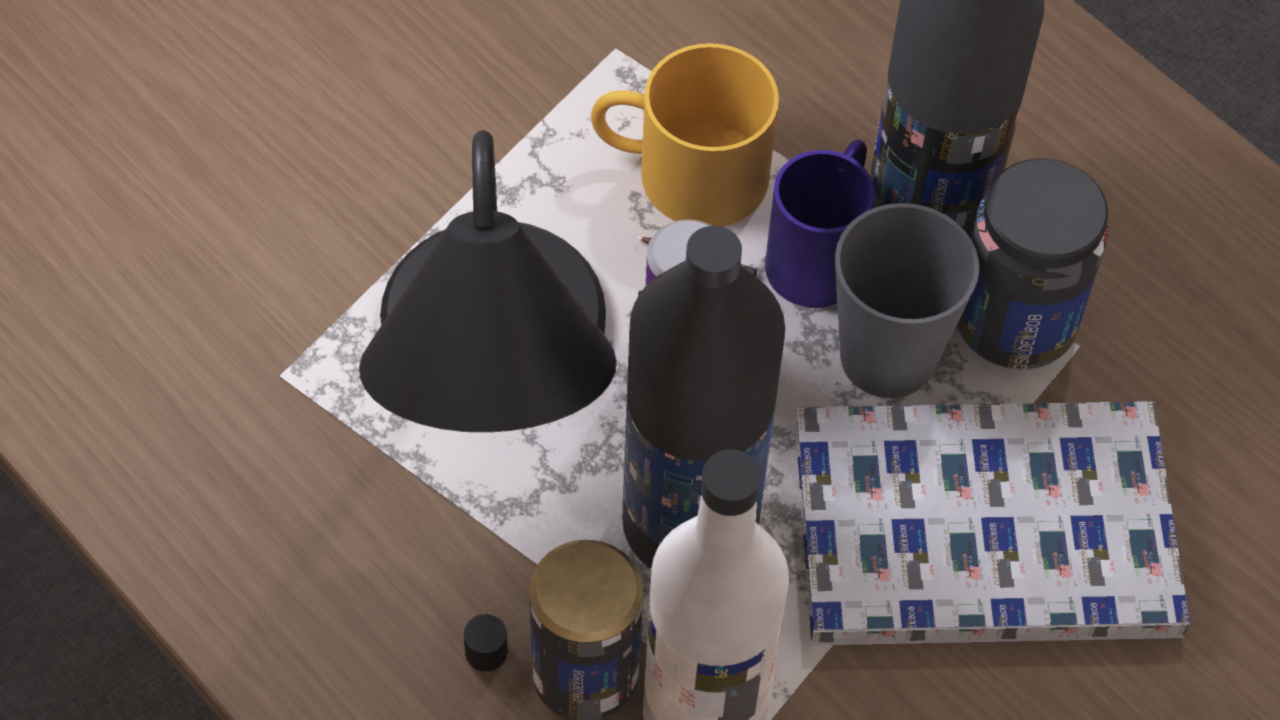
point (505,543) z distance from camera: 5.3 feet
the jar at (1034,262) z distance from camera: 5.2 feet
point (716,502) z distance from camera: 4.2 feet
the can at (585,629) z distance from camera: 4.7 feet
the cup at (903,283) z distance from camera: 5.5 feet
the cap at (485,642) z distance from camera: 5.1 feet
